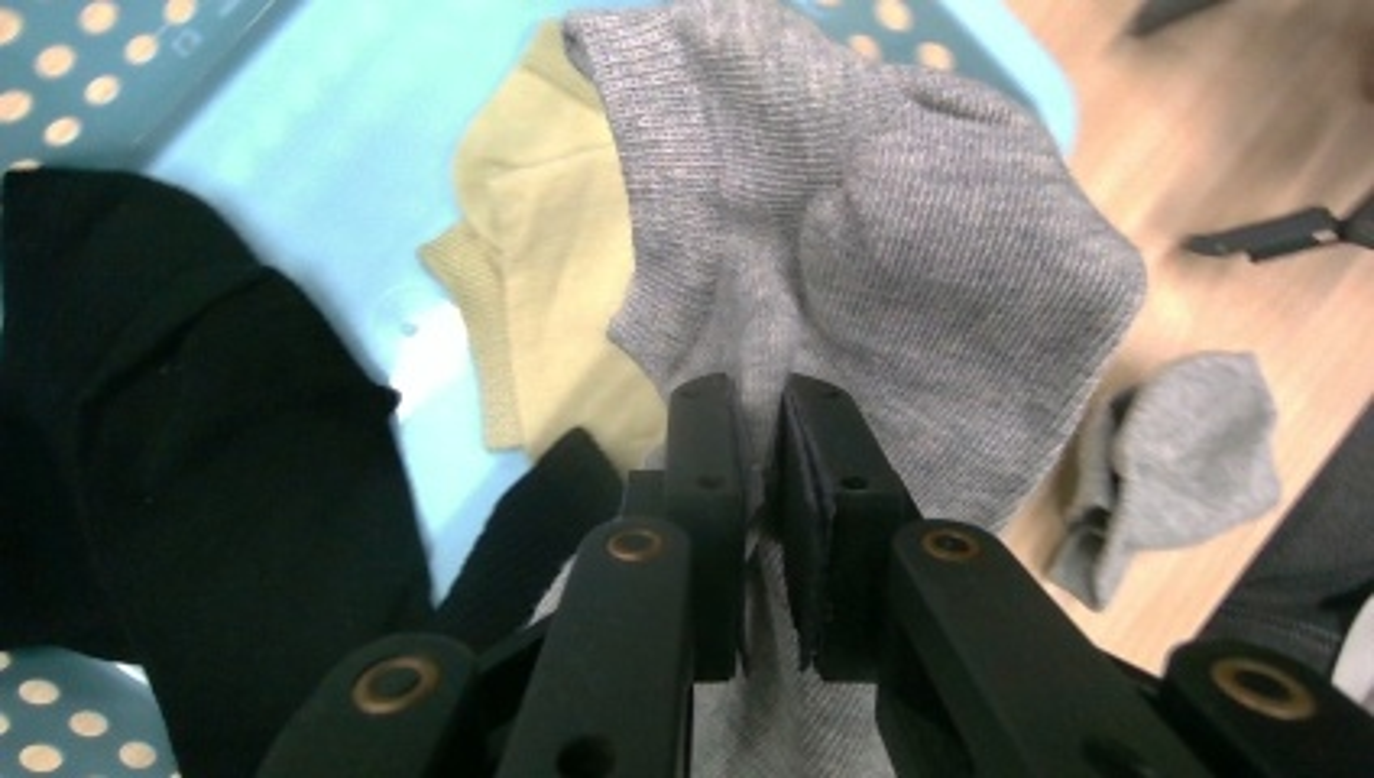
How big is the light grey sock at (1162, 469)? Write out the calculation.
Real size: about 7.7 cm
Endpoints: (1070, 525), (1271, 405)
Size in pixels = sqrt((1271 - 1070)^2 + (525 - 405)^2) = 234 px
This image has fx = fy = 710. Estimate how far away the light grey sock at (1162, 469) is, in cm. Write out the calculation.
Distance = focal length * real size / size in pixels = 710 * 7.7 / 234 = 23.4 cm
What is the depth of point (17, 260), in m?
0.187
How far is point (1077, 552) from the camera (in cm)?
25.2
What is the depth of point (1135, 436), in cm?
23.2
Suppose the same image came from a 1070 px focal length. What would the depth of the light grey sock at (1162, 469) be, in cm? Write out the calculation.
Distance = focal length * real size / size in pixels = 1070 * 7.7 / 234 = 35.2 cm
